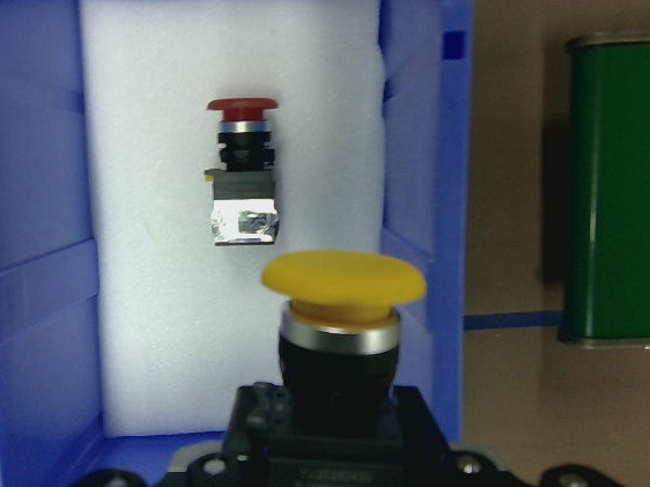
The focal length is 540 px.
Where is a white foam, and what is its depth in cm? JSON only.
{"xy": [189, 317], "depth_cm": 32.1}
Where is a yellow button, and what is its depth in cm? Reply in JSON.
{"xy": [338, 286], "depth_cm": 13.7}
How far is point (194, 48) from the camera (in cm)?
30.5
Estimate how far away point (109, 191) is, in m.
0.312
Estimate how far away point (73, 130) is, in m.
0.296
